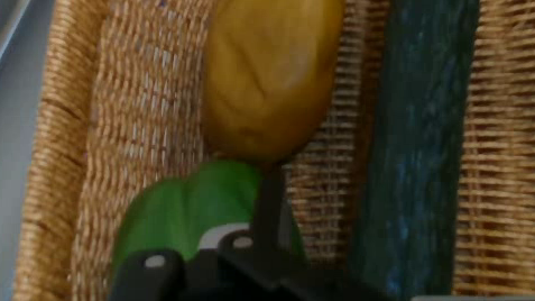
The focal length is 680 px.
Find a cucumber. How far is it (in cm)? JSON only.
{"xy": [431, 51], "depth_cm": 24.4}
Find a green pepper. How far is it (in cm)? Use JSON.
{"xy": [190, 212], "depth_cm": 23.4}
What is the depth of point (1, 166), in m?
0.420
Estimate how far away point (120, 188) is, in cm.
27.5
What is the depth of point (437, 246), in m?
0.232
